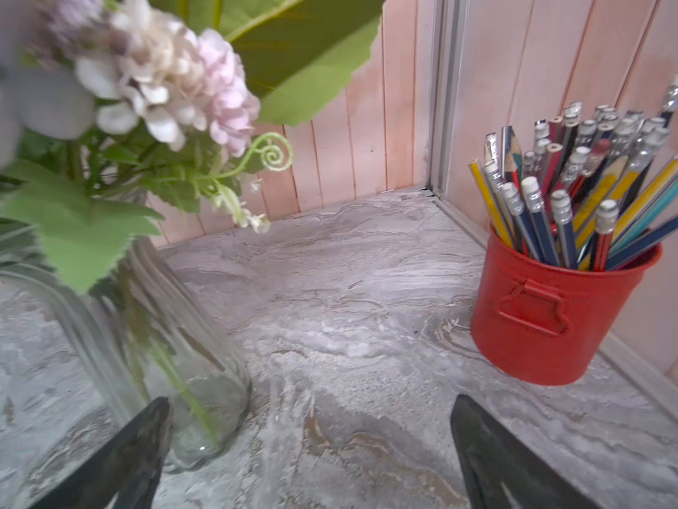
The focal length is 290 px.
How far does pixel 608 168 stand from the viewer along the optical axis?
0.554 feet

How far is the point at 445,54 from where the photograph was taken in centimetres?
44.5

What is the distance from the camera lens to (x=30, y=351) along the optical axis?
1.165 ft

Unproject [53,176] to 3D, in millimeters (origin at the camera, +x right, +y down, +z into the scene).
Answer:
(-100, -25, 89)

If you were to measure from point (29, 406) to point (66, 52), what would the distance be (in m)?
0.414

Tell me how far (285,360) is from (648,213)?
292mm

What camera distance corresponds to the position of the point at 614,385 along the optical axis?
0.257m

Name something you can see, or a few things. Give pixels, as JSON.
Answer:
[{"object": "clear glass vase", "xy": [168, 344]}]

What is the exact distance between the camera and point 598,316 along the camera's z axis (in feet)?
0.697

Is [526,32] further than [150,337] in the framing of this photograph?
Yes

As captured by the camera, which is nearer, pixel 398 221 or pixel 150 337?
pixel 150 337

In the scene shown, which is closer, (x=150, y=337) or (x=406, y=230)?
(x=150, y=337)

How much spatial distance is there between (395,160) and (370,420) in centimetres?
43.5

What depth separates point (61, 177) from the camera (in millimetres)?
92

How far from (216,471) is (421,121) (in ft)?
1.805

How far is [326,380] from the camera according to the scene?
0.916 ft

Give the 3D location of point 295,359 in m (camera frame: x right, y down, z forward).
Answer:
(-0.049, 0.104, 0.302)

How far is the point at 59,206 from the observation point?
7.9 cm
